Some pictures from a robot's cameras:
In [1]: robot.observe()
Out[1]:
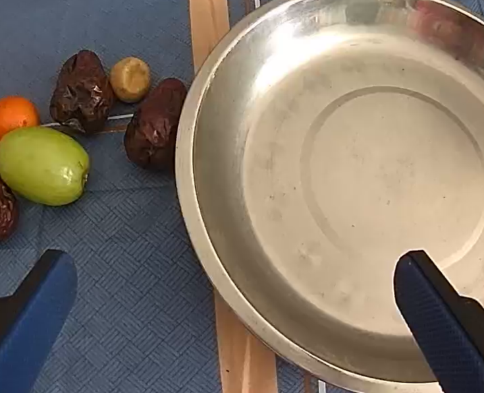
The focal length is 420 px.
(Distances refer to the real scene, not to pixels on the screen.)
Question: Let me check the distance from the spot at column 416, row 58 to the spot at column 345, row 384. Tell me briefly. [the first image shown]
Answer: About 8 inches.

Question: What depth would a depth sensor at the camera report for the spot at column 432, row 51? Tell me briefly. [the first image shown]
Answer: 10 inches or so.

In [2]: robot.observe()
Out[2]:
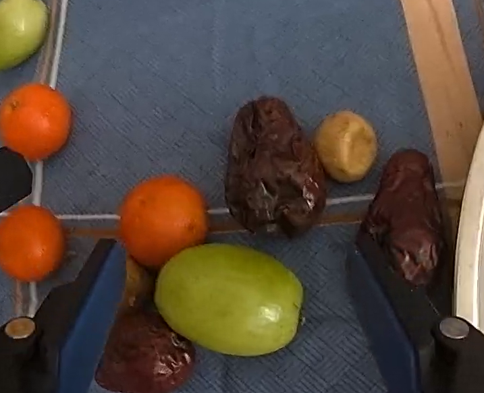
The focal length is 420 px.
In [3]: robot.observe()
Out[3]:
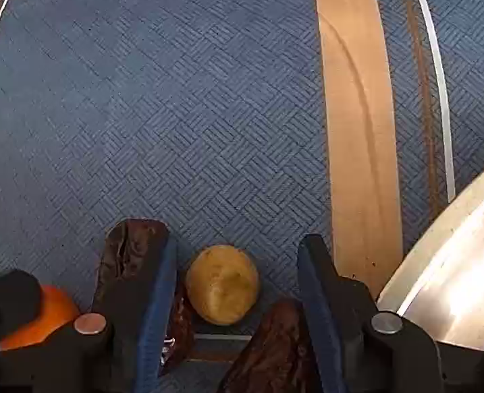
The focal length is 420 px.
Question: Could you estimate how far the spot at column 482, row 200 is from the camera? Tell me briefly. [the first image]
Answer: Close to 8 inches.

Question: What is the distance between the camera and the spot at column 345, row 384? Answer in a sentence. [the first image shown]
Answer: The camera is 6 inches from the spot at column 345, row 384.

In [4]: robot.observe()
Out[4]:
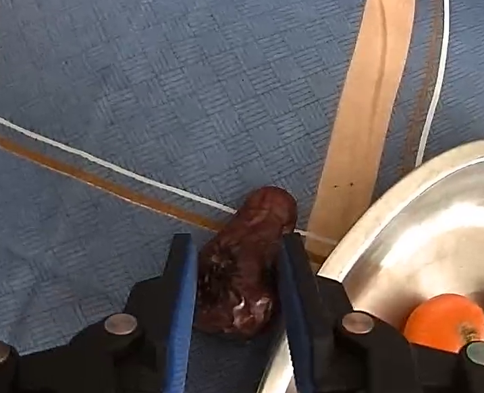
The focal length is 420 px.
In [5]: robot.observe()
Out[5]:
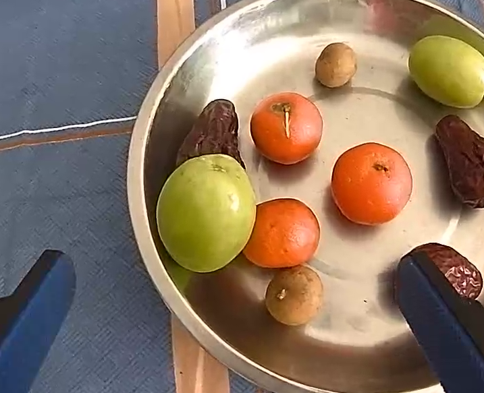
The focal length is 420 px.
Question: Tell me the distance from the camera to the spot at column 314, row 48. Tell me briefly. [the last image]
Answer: About 10 inches from the camera.

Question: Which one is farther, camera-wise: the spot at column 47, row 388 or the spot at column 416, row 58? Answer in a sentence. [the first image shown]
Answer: The spot at column 416, row 58 lies farther out.

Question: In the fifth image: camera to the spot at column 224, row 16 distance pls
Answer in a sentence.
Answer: The camera is 9 inches from the spot at column 224, row 16.

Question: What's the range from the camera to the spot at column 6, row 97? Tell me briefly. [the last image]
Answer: Depth: 10 inches.

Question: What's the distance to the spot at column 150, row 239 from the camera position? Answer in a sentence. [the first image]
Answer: Its depth is about 8 inches.

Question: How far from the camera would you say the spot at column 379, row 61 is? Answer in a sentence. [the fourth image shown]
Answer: It's about 7 inches away.

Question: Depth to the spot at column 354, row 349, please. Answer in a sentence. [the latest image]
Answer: The camera is 7 inches from the spot at column 354, row 349.

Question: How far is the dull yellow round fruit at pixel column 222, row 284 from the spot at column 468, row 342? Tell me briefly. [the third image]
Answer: Around 4 inches.

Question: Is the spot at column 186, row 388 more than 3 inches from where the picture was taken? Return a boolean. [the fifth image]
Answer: True

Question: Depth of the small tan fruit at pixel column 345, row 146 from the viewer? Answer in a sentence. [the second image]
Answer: That's 6 inches.

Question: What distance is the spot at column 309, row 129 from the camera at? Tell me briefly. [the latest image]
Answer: 8 inches from the camera.

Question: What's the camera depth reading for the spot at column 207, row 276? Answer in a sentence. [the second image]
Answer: That's 5 inches.

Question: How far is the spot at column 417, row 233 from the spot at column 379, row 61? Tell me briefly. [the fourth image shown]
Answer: 3 inches or so.

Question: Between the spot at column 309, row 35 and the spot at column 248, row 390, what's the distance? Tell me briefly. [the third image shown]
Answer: About 5 inches apart.

